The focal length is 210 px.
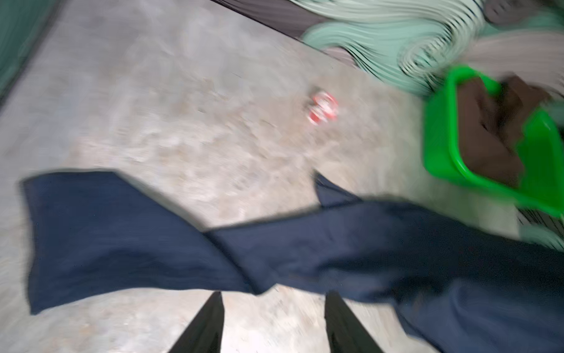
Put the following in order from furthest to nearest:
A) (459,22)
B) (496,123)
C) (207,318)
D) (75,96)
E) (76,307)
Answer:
(496,123) → (459,22) → (75,96) → (76,307) → (207,318)

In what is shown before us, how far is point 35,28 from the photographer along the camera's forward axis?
355 millimetres

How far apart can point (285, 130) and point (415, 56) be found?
1.204 ft

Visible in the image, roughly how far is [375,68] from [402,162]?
0.23 metres

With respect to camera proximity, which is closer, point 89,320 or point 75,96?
point 89,320

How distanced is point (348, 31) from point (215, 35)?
293mm

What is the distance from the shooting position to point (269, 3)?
0.45m

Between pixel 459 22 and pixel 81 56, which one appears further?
pixel 459 22

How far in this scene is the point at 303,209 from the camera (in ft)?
1.31

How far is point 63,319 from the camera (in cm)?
25.6

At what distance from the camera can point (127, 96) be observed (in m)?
0.34

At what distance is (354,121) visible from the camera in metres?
0.49

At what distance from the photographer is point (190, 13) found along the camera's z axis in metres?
0.41

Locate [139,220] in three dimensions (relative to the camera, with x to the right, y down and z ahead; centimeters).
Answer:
(-21.5, 6.1, 30.6)

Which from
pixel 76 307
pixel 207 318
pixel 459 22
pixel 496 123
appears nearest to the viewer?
pixel 207 318

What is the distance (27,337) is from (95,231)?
129 mm

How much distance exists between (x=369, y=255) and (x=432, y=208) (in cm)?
22.8

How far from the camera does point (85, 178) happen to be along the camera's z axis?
296mm

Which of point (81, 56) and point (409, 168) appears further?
point (409, 168)

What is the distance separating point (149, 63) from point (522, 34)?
28.10 inches

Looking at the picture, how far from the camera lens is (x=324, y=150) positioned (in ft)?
1.47

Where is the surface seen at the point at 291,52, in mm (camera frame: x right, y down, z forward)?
(20, -260, 476)

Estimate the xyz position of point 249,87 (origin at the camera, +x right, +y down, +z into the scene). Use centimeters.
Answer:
(-6.7, -16.7, 42.1)
